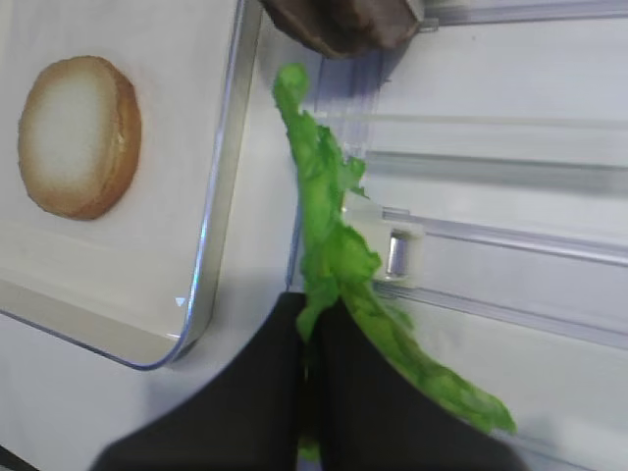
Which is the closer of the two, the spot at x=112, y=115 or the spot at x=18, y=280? the spot at x=112, y=115
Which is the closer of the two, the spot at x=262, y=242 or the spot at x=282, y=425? the spot at x=282, y=425
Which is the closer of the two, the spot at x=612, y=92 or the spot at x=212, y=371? the spot at x=612, y=92
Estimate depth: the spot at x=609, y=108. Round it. 7 in
